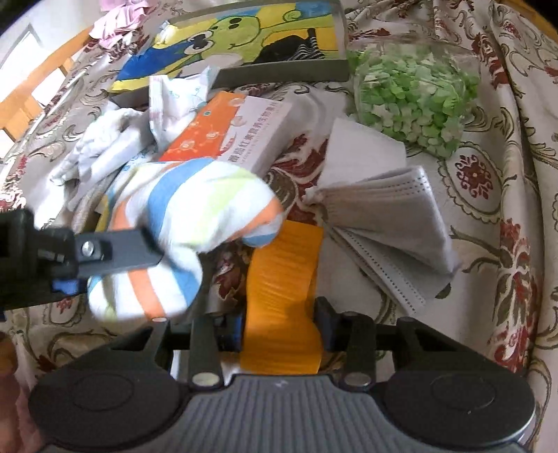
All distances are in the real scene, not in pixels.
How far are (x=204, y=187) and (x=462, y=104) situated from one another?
19.5 cm

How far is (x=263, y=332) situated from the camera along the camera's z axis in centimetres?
10.9

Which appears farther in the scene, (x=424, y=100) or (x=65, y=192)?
(x=65, y=192)

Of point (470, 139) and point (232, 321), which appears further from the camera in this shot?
point (470, 139)

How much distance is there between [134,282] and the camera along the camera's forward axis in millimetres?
110

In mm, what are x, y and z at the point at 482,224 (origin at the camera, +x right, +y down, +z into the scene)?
(147, -13, 148)

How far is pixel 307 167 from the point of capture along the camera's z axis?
0.20 metres

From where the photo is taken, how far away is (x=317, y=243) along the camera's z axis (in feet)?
0.51

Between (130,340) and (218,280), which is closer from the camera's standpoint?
(130,340)

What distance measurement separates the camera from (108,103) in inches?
11.44

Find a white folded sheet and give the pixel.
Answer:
(363, 153)

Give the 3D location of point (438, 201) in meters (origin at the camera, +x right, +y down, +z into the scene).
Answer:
(0.117, -0.031, 0.167)

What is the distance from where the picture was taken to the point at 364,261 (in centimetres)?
15.5

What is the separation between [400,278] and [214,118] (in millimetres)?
187

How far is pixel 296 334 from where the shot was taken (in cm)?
11.1

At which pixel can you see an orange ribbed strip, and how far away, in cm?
(279, 296), 12.3 cm

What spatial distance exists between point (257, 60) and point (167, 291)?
1.090 ft

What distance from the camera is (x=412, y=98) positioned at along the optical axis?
0.535ft
